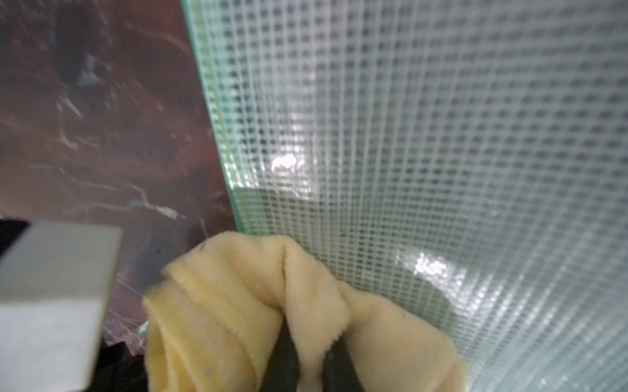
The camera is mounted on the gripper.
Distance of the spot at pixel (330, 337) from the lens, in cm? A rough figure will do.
About 7 centimeters.
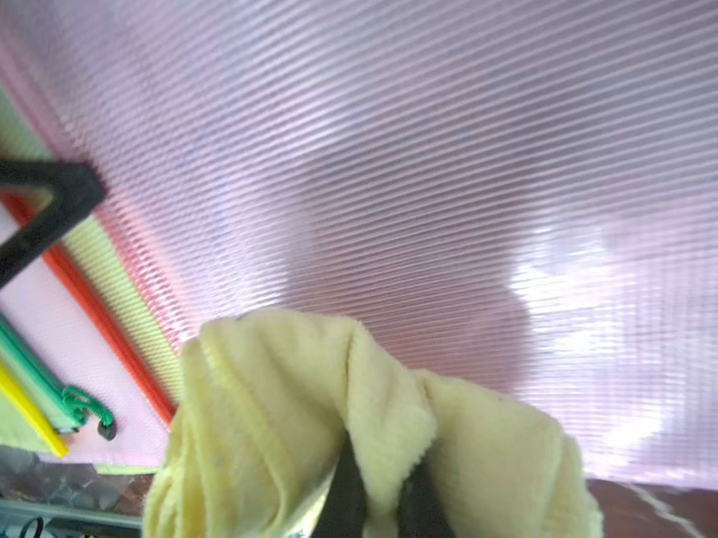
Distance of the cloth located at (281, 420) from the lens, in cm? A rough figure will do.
About 8 centimeters.
